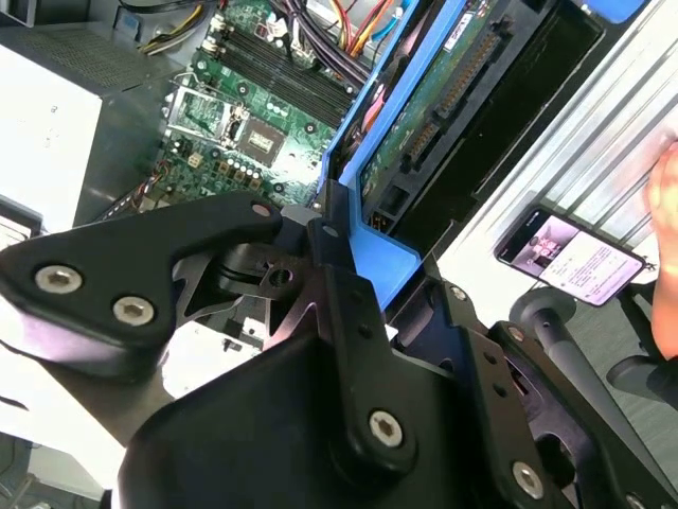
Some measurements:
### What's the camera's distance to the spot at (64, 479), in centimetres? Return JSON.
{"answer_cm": 217.5}

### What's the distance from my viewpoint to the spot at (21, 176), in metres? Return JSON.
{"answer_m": 0.314}

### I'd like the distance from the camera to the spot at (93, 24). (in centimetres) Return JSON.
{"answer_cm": 37.5}

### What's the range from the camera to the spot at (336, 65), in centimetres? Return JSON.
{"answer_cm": 33.2}

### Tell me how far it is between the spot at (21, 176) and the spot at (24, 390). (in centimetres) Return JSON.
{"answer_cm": 32.2}

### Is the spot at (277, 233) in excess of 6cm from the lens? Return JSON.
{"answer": true}

